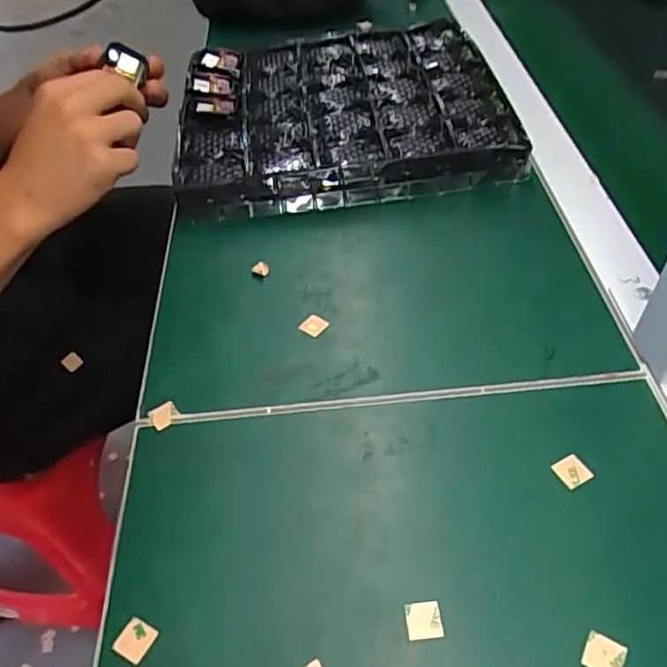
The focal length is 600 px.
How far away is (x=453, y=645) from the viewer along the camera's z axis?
263 millimetres

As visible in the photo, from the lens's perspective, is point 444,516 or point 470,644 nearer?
point 470,644

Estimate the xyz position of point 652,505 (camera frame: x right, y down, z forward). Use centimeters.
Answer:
(15.9, 8.6, 29.9)

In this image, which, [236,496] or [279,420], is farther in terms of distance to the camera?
[279,420]

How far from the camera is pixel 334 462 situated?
0.325 metres

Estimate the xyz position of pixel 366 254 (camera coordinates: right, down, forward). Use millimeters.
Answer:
(24, -57, 430)

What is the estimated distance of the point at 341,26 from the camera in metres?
0.631

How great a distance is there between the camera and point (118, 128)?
463 mm

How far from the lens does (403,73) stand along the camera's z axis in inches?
22.32

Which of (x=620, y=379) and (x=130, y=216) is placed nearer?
(x=620, y=379)

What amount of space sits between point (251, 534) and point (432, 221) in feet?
0.865

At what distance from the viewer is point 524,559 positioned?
28.6cm

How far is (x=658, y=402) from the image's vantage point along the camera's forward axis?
0.338 meters

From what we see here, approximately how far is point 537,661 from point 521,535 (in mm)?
56

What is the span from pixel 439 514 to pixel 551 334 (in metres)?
0.136

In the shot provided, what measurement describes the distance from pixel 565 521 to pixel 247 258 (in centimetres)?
27.2

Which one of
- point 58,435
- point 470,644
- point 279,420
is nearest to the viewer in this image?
point 470,644

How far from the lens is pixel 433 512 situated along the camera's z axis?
1.003 feet

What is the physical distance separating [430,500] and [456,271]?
6.57 inches

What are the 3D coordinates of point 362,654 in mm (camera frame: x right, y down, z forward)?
(13, 140, 262)

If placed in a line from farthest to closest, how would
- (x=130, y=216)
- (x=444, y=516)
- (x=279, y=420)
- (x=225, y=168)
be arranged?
1. (x=130, y=216)
2. (x=225, y=168)
3. (x=279, y=420)
4. (x=444, y=516)

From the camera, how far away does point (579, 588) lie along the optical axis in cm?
27.6

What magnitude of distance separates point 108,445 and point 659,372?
1.018m
